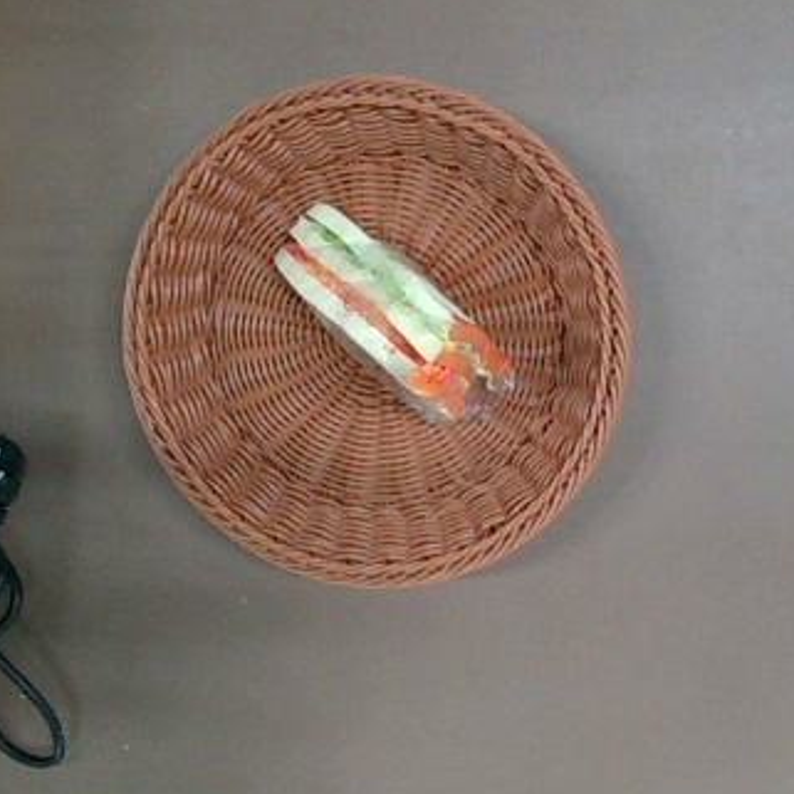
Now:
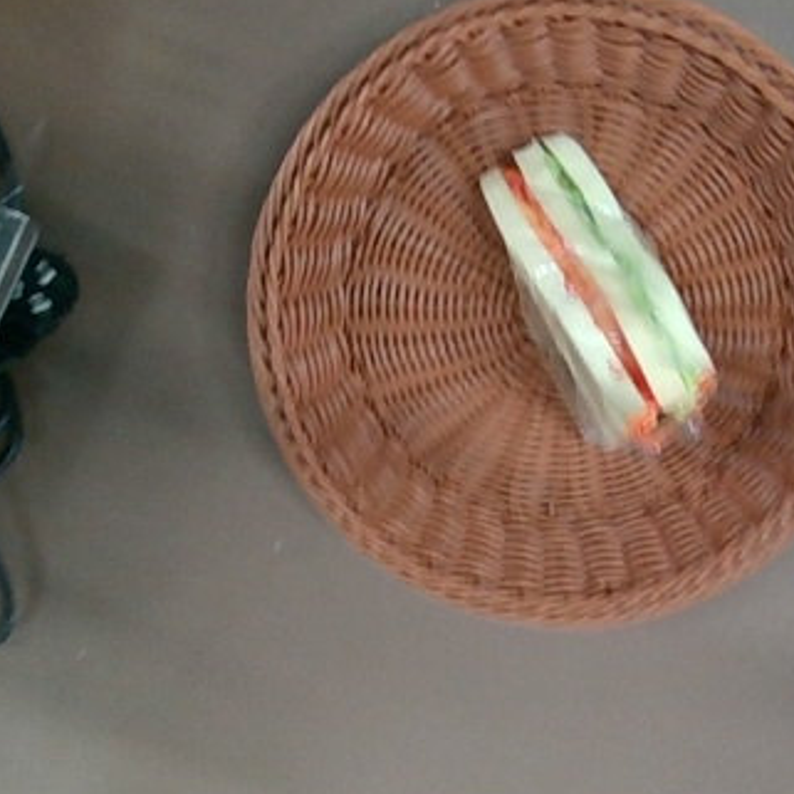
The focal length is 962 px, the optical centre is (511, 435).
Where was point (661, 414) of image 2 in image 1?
[438, 370]
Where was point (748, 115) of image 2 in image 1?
[444, 137]
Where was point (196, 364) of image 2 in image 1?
[130, 481]
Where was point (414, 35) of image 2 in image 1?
[180, 175]
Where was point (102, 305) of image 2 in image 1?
[45, 462]
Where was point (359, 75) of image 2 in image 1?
[153, 217]
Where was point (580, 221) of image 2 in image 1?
[343, 258]
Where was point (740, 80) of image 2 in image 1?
[422, 114]
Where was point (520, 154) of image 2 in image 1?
[293, 229]
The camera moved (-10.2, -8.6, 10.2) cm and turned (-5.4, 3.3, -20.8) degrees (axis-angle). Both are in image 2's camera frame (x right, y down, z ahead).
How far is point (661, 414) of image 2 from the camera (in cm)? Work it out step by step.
In image 1: (438, 370)
Lens distortion: small
Corrected for the turn = (438, 370) rotated by (5.4, -3.3, 20.8) degrees = (427, 247)
Parallax in x = 427 − 661 = -234 px
Pixels from centre = 427 − 511 = -84 px
Depth = (focal length × move right − pixels from centre × move ahead) / parallax = (962 × (-10.2) − (-84) × 10.2) / (-234) = (-9812.4 − (-856.8)) / (-234) = -8955.6 / (-234) = 38.3 cm
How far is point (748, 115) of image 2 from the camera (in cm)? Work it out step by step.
In image 1: (444, 137)
Lens distortion: small
Corrected for the turn = (444, 137) rotated by (5.4, -3.3, 20.8) degrees = (517, 21)
Parallax in x = 517 − 748 = -231 px
Pixels from centre = 517 − 511 = 6 px
Depth = (focal length × move right − pixels from centre × move ahead) / parallax = (962 × (-10.2) − 6 × 10.2) / (-231) = (-9812.4 − 61.2) / (-231) = -9873.6 / (-231) = 42.7 cm
